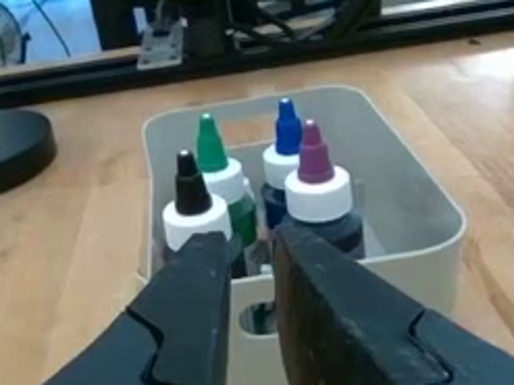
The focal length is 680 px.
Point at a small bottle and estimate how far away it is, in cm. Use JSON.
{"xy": [321, 200], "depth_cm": 28.1}
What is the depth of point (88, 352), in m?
0.067
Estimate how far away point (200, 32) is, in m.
0.762
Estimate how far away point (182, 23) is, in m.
0.780
